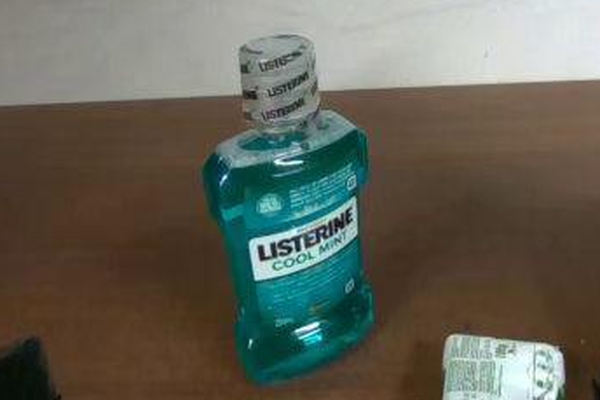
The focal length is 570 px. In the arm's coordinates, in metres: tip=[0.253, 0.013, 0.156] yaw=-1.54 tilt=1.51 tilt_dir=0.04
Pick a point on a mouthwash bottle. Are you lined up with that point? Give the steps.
Mouthwash bottle: pixel (285, 173)
Where the gripper would land if lowered vertically: below the image
Offset right in the image ≈ -0.022 m
Offset up in the image ≈ 0.139 m
Image right, in the arm's axes = (cos(yaw), sin(yaw)) = (cos(-1.54), sin(-1.54)) = (0.031, -1.000)
Image up, in the arm's axes = (-sin(yaw), cos(yaw)) = (1.000, 0.031)
Move = offset right · image right + offset up · image up = -0.022 · (0.031, -1.000) + 0.139 · (1.000, 0.031) = (0.138, 0.026) m
New position = tip + move = (0.253, 0.013) + (0.138, 0.026) = (0.391, 0.039) m
Distance to move = √(0.138² + 0.026²) = 0.140 m
Lined up (within 0.02 m)? 0.140 ≥ 0.02, so no
